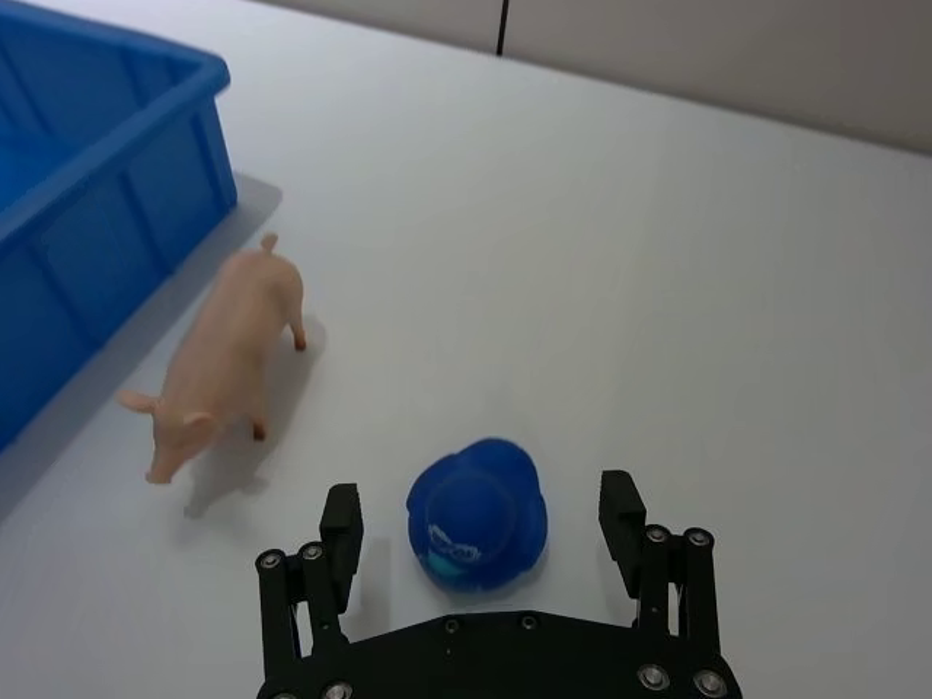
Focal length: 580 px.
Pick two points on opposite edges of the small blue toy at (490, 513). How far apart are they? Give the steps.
Real size ≈ 4.6 cm
Edges: (413, 550), (539, 490)
Apparent size = √((539 - 413)² + (550 - 490)²) = 140 px
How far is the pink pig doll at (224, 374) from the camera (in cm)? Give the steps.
Real size ≈ 8.6 cm
Edges: (147, 473), (301, 279)
Apparent size = √((301 - 147)² + (473 - 279)²) = 248 px
Distance from the camera = focal length · real size / apparent size = 580 · 8.6 / 248 = 20.1 cm
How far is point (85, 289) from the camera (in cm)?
21.6
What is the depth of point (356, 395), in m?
0.233
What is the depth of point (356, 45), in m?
0.412
